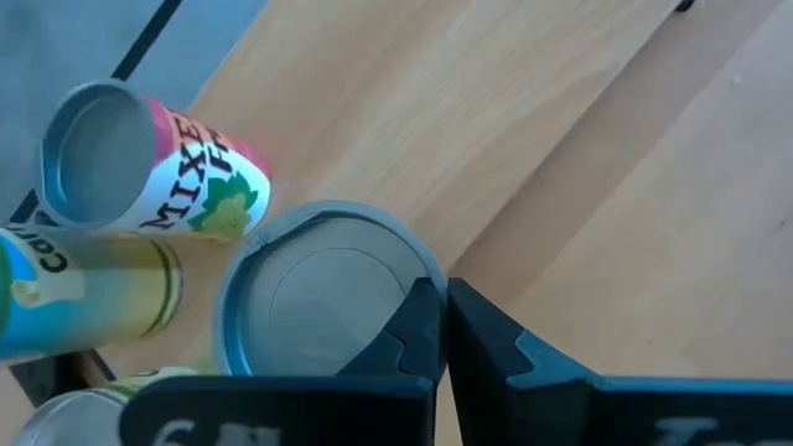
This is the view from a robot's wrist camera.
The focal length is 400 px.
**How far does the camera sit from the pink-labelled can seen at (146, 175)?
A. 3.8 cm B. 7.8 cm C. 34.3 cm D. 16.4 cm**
D. 16.4 cm

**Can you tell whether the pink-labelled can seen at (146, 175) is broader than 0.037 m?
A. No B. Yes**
B. Yes

